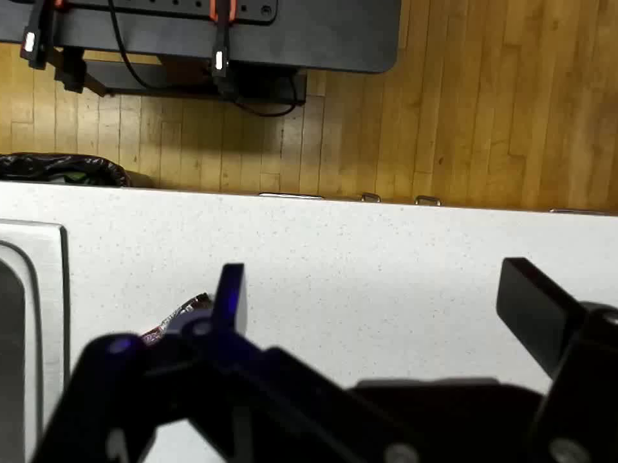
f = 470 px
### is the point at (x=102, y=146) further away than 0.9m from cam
yes

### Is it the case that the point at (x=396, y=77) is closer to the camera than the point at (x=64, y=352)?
no

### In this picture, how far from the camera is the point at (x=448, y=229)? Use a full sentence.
The camera sees the point at (x=448, y=229) at a depth of 0.57m.

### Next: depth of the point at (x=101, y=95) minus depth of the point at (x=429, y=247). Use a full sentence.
The depth gap between the point at (x=429, y=247) and the farther point at (x=101, y=95) is 0.71m.

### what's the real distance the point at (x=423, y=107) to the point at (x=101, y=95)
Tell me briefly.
Straight-line distance, the point at (x=423, y=107) to the point at (x=101, y=95): 0.94m.

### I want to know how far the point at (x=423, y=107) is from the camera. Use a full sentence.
The estimated depth of the point at (x=423, y=107) from the camera is 1.45m.

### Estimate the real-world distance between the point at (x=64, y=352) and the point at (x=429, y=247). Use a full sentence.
Going straight from the point at (x=64, y=352) to the point at (x=429, y=247) covers 0.44m.

